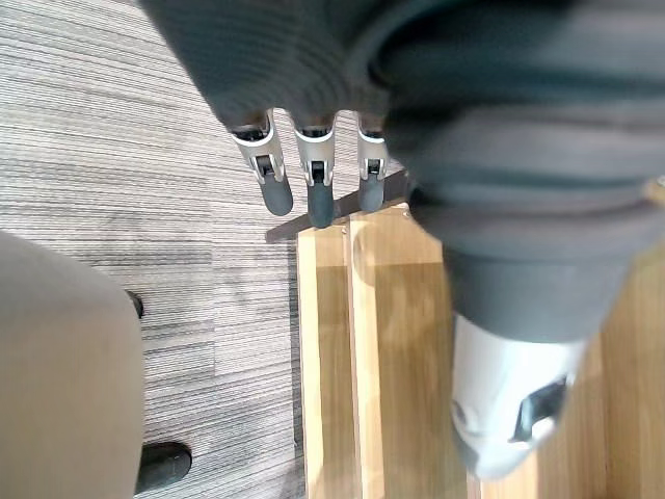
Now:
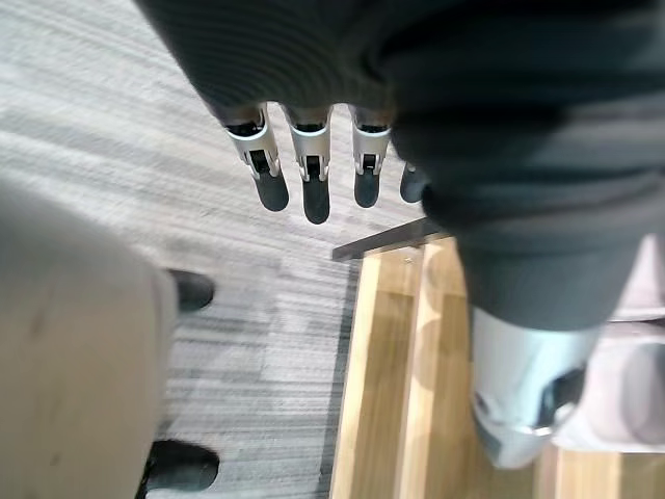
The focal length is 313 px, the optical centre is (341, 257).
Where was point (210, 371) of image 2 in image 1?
[159, 379]
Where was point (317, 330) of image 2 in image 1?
[265, 315]
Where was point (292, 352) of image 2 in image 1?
[244, 342]
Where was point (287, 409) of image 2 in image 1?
[249, 395]
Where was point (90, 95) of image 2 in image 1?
out of view
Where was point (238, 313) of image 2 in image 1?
[175, 316]
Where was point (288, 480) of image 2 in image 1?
[265, 456]
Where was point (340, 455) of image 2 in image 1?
[308, 425]
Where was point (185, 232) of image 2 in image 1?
[91, 244]
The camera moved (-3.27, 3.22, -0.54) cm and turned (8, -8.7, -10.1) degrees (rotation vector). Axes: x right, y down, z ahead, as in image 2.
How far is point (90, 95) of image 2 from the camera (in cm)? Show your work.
Match in image 1: out of view, so can't triangulate
Depth by eye ≈ 48.7 cm
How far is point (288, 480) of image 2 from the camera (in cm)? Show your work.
Match in image 1: (265, 456)
Lens distortion: small
With the camera's turn undone = (265, 456) rotated by (-8, 8.7, 10.1) degrees = (269, 501)
Shift in y = 501 - 480 = 21 px
Pixels from centre = 501 - 257 = 244 px
Depth = (focal length · move down - pixels from centre · move ahead) / shift = (313 · 3.22 - 244 · (-0.54)) / 21 = (1007.86 - (-131.76)) / 21 = 1139.62 / 21 = 54.3 cm
